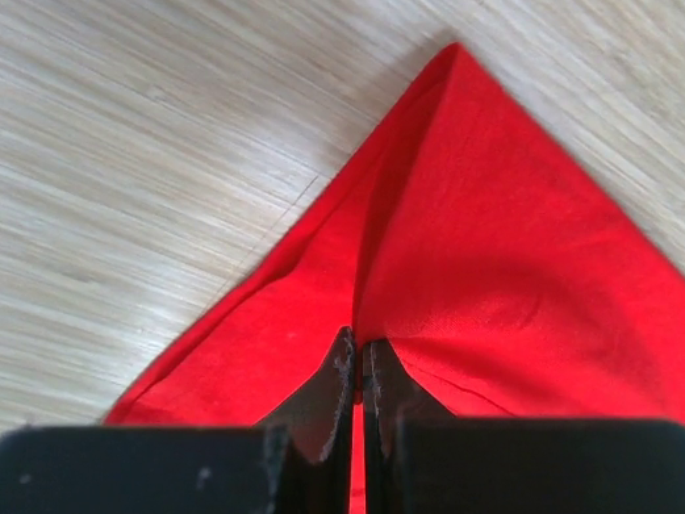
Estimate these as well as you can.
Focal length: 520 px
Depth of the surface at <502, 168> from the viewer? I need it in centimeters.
20.4cm

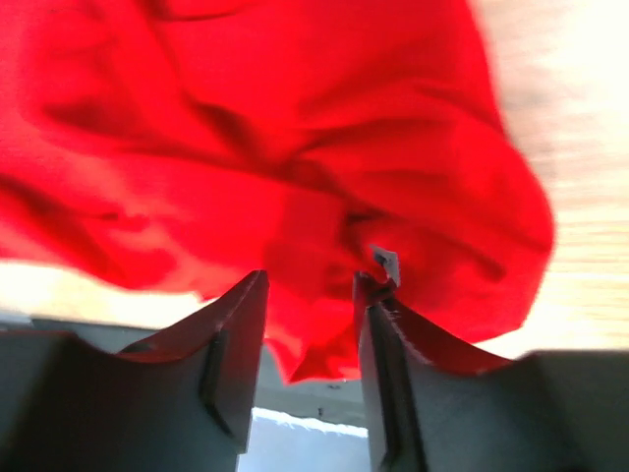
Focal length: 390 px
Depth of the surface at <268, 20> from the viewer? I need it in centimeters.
11.6cm

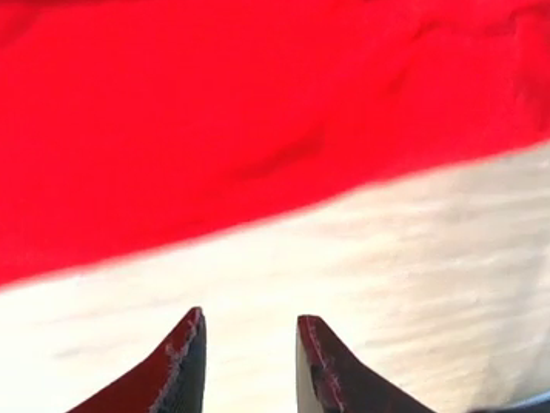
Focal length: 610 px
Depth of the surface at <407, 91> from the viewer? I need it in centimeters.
31.4cm

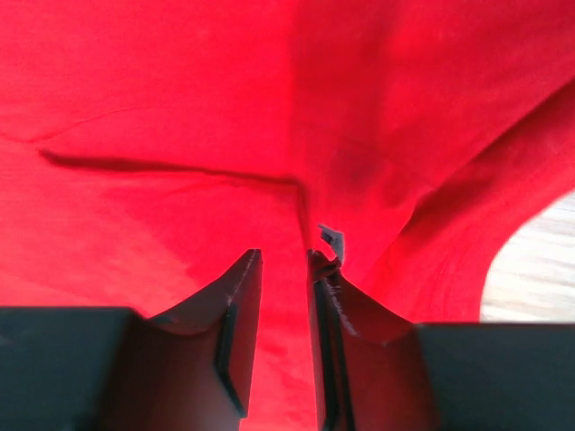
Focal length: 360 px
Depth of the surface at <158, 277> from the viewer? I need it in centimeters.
23.9cm

